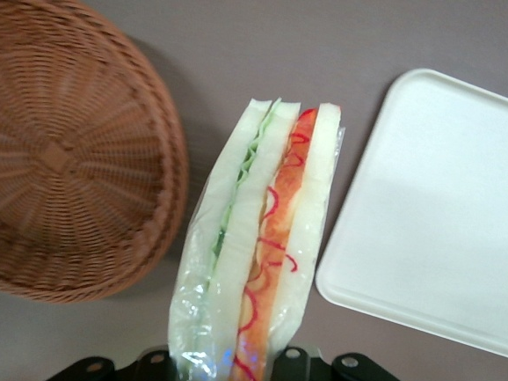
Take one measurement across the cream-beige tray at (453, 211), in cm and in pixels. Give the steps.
Physical size ≈ 27.4 cm
Edges: (433, 334), (507, 98)
Size in the image = √((507 − 433)² + (334 − 98)²) = 247 px
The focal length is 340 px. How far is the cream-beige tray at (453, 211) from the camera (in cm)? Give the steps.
Depth = focal length × physical size / size in the image = 340 × 27.4 / 247 = 37.7 cm
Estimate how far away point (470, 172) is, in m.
0.360
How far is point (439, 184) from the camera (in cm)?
36.4
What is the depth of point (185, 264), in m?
0.118
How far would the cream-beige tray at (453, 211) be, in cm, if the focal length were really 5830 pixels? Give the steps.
Depth = focal length × physical size / size in the image = 5830 × 27.4 / 247 = 646.7 cm
